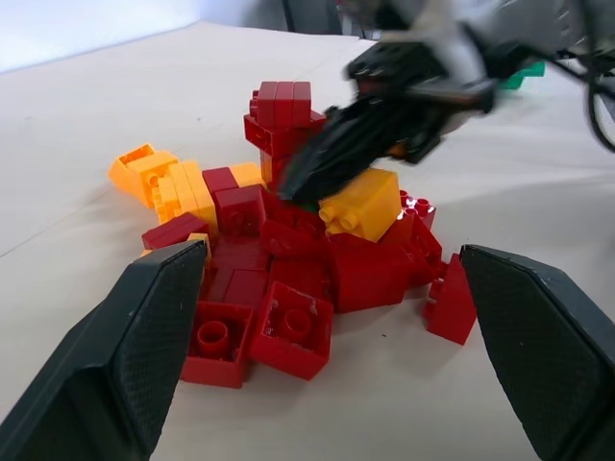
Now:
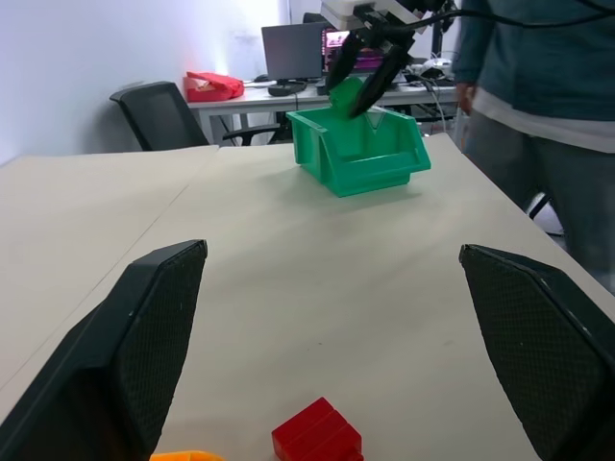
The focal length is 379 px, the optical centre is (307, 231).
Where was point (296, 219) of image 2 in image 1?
hidden
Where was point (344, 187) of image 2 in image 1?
hidden
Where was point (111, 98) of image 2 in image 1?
out of view
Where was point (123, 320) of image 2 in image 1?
on the gripper
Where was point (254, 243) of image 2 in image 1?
hidden
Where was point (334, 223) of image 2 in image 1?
hidden
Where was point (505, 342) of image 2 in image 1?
on the gripper
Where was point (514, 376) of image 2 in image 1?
on the gripper
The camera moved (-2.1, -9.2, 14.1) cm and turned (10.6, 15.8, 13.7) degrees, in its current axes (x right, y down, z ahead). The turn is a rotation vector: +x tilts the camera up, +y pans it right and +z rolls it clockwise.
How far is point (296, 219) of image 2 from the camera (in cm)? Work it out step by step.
In image 1: hidden, so can't triangulate
Estimated depth ≈ 46.4 cm
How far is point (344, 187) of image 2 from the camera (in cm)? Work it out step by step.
In image 1: hidden, so can't triangulate
Estimated depth ≈ 48.6 cm
